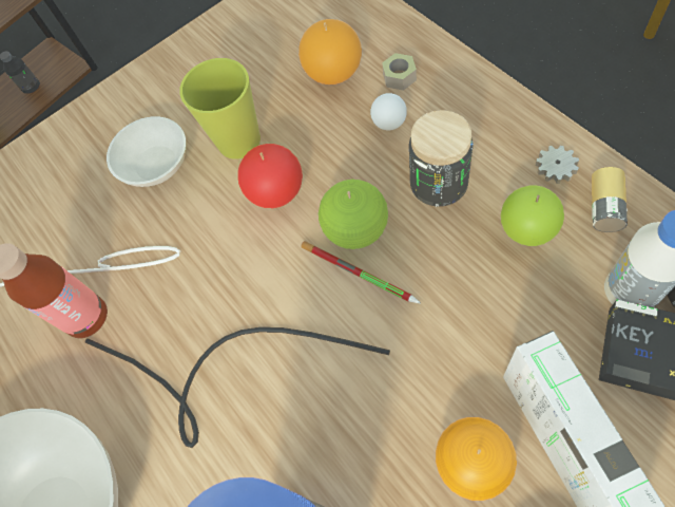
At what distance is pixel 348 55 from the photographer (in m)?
0.724

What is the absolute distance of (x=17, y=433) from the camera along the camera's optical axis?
58.2 centimetres

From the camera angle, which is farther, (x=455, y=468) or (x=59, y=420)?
(x=59, y=420)

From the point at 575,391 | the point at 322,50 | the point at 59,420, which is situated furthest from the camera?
the point at 322,50

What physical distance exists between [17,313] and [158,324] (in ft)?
0.564

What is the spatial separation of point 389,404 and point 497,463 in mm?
125

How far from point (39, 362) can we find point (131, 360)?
0.108 meters

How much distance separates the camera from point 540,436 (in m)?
0.546

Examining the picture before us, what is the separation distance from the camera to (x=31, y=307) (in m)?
0.580

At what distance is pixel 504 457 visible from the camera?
500 mm

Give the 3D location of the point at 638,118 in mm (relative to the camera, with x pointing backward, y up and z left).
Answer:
(-1516, 338, -756)

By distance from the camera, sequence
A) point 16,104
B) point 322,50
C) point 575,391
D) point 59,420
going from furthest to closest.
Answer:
point 16,104 → point 322,50 → point 59,420 → point 575,391

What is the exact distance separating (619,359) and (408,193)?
279mm

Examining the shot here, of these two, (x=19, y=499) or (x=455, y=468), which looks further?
(x=19, y=499)

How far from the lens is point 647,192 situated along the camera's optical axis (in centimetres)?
65.4

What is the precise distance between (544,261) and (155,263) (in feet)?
1.406

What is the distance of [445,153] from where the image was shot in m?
0.594

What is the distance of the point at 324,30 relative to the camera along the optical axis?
72.1 centimetres

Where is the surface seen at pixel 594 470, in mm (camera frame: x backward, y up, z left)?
(-451, -162, -192)

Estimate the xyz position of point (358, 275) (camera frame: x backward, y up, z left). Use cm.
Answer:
(-64.7, -2.3, -2.2)

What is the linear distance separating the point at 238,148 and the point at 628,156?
112.2cm

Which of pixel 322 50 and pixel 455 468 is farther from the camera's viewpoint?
pixel 322 50

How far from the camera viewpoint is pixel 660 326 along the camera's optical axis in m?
0.561
